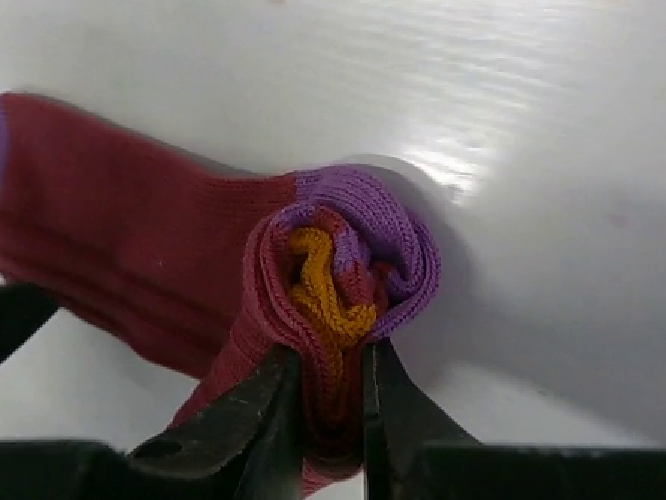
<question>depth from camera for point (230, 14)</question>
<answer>In camera coordinates, point (230, 14) has a depth of 0.151 metres.</answer>
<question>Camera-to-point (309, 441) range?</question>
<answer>Point (309, 441) sits 0.130 metres from the camera.</answer>
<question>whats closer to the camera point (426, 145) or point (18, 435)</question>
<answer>Point (426, 145) and point (18, 435) differ in depth, and the closer of them is point (426, 145).</answer>
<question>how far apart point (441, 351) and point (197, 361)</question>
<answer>A straight line from point (441, 351) to point (197, 361) would be 0.081 metres long.</answer>
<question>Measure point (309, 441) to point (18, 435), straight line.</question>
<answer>The distance separating point (309, 441) and point (18, 435) is roughly 0.253 metres.</answer>
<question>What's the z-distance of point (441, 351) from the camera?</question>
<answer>The estimated depth of point (441, 351) from the camera is 0.156 metres.</answer>
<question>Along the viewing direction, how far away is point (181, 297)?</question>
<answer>The scene depth at point (181, 297) is 0.183 metres.</answer>
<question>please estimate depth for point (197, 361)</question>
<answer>Point (197, 361) lies at roughly 0.191 metres from the camera.</answer>
